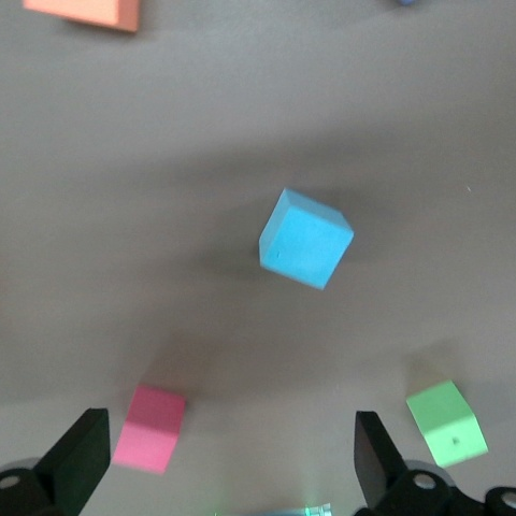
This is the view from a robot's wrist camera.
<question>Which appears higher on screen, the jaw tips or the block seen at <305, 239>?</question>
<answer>The block seen at <305, 239></answer>
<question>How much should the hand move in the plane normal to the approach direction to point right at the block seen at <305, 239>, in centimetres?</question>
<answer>Right by 4.8 centimetres, then up by 6.5 centimetres</answer>
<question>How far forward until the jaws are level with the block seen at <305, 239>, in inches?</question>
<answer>7.7 inches</answer>
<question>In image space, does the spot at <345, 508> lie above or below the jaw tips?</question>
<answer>Below</answer>
